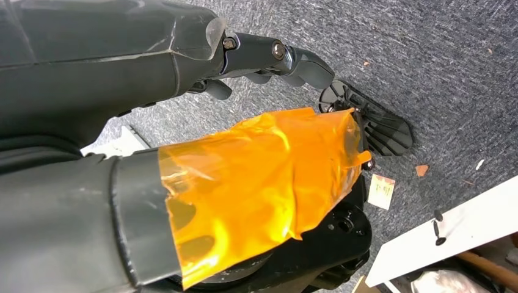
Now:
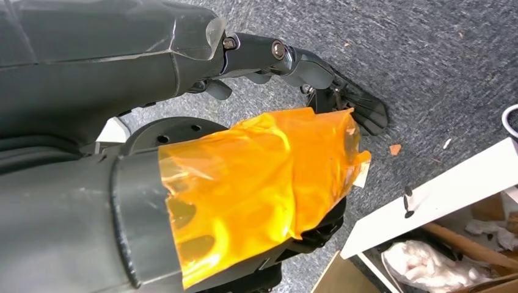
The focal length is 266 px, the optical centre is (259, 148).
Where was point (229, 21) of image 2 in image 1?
hidden
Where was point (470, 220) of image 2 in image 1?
[512, 249]
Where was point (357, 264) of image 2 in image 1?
[384, 290]
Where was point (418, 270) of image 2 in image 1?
out of view
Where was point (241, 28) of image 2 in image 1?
hidden
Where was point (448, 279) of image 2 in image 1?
out of view
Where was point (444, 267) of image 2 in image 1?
out of view
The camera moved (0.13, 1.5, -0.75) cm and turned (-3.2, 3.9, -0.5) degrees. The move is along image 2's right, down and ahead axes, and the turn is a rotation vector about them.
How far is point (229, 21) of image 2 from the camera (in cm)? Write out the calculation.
Same point in image 1: hidden, so can't triangulate
Estimated depth ≈ 71.7 cm
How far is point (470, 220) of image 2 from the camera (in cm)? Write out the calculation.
Same point in image 1: (512, 249)
Lens distortion: small
With the camera's turn undone = (512, 249) rotated by (3.2, -3.9, 0.5) degrees = (475, 229)
Shift in y = 229 - 220 = 9 px, too small to triangulate
Estimated depth ≈ 51.7 cm
